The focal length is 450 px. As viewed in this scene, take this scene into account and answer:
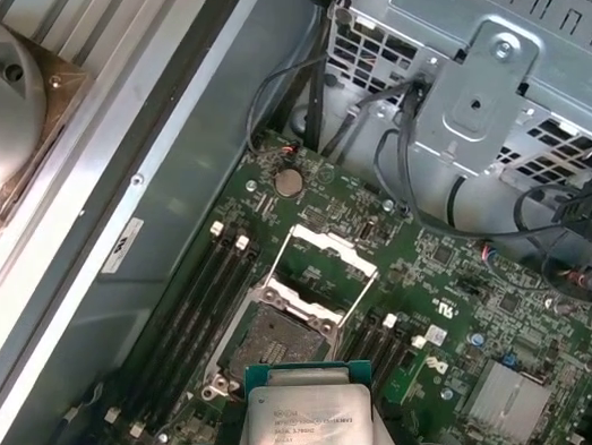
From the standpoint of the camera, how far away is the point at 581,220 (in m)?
0.262

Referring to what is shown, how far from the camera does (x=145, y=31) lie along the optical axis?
1.219ft

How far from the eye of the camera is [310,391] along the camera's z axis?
153mm

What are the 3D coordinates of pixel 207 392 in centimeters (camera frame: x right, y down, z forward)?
(-6.3, 12.2, 31.4)

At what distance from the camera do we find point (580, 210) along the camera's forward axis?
0.261 metres

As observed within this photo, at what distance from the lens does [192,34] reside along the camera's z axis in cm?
18.8

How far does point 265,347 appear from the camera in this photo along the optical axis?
31.4 cm

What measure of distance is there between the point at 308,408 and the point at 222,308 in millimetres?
177

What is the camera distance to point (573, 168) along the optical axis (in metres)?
0.298

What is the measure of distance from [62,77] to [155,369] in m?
0.240

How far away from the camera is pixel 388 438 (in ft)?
0.413

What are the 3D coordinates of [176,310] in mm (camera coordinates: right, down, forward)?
(-86, 63, 317)

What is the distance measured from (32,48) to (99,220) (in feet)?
0.859

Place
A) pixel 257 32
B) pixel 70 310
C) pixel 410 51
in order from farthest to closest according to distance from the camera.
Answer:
pixel 410 51 > pixel 257 32 > pixel 70 310

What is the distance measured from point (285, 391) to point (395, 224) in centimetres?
20.0

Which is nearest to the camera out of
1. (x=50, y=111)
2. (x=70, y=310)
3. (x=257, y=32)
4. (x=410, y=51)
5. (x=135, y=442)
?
(x=70, y=310)

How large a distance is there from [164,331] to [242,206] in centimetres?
10.6

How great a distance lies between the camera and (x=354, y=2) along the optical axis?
0.872 feet

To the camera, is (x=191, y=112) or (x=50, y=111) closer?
(x=191, y=112)

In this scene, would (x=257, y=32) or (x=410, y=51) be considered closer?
(x=257, y=32)

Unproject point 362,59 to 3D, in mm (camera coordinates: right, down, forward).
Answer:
(45, -110, 310)

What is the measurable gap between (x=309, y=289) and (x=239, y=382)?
82 millimetres
